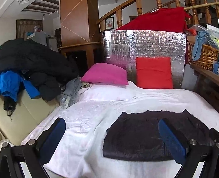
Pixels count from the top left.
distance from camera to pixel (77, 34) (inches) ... 41.5
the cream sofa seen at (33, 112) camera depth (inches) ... 23.2
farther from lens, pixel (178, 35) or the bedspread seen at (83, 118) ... pixel (178, 35)
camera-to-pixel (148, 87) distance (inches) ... 40.2
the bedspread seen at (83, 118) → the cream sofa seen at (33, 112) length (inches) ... 13.9
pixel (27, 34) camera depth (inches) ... 121.3
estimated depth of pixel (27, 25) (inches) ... 117.4
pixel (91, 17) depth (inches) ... 40.7
